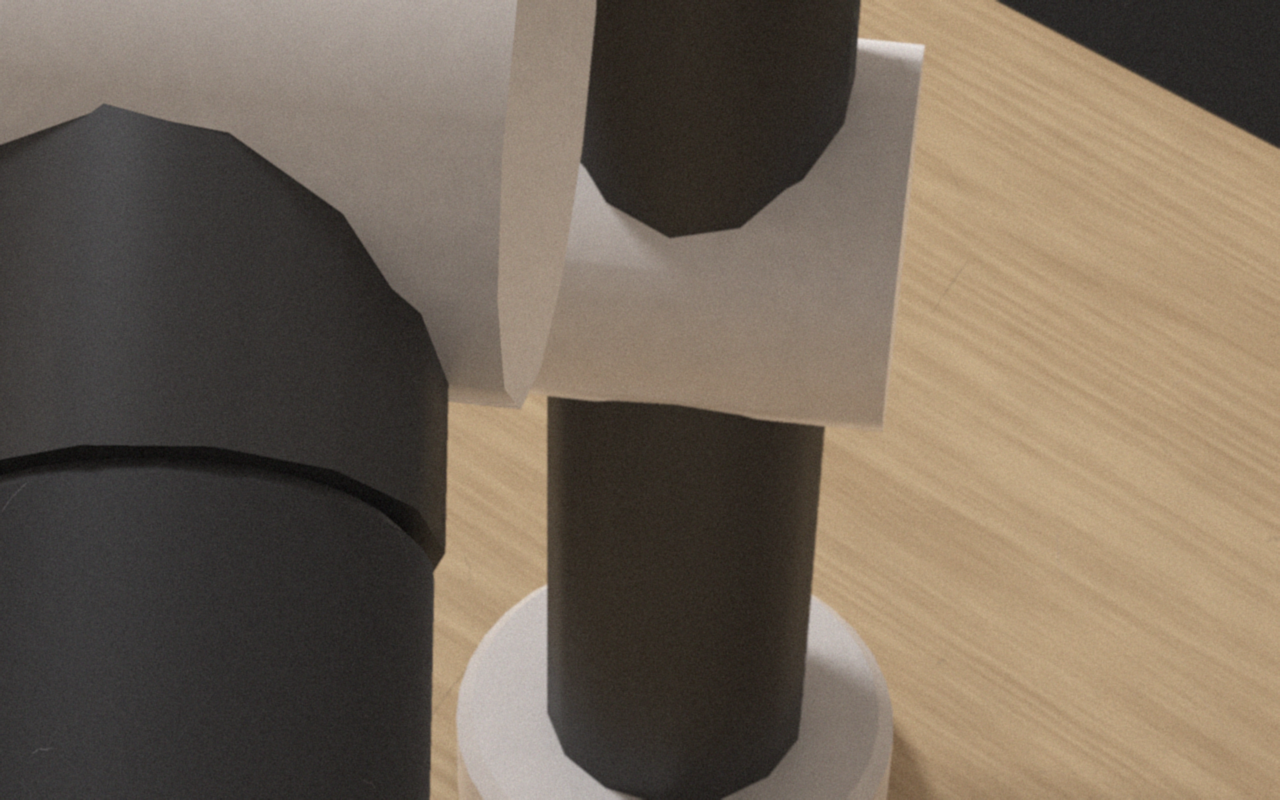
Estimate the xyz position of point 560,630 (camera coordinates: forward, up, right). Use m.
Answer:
(0.819, -0.056, -0.019)

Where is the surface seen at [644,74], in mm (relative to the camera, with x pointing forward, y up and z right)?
(673, 65, 1)

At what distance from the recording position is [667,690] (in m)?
0.81

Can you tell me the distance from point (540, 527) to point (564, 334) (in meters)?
0.24

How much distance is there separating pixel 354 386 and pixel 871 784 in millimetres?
476

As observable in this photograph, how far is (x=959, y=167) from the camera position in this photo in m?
1.07

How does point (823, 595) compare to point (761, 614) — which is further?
point (823, 595)

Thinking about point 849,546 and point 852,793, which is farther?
point 849,546

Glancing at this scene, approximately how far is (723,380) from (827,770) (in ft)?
0.53

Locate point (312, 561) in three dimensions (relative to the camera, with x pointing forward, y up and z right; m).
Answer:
(0.377, -0.018, -0.037)

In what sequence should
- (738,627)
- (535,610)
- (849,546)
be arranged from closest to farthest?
1. (738,627)
2. (535,610)
3. (849,546)

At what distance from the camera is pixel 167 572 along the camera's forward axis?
0.37m

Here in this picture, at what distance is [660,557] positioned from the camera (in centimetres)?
77.4

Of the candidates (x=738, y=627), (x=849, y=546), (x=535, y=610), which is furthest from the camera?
(x=849, y=546)

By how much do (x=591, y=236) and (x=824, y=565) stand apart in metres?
0.26

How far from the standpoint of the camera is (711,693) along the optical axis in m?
0.81

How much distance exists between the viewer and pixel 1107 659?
92.0 cm

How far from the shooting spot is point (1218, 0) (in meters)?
2.30

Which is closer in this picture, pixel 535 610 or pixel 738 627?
pixel 738 627

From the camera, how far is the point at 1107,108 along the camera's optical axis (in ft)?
3.57

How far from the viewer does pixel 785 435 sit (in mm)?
757

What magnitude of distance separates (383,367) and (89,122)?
0.04m

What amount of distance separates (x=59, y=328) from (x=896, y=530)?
0.59 m
